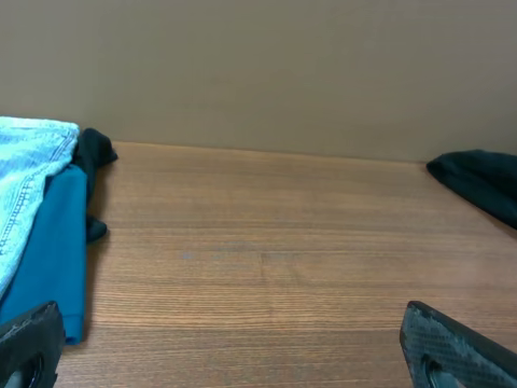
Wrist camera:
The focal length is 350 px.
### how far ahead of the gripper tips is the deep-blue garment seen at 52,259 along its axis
approx. 0.179 m

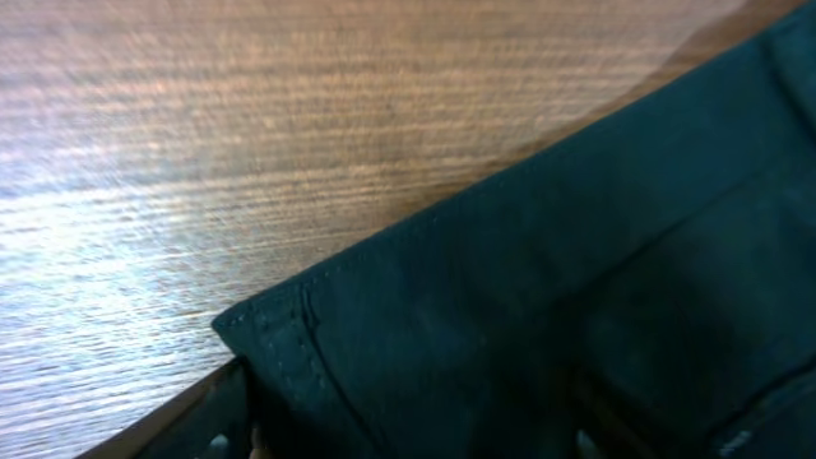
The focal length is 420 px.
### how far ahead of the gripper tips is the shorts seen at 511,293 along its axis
approx. 0.022 m

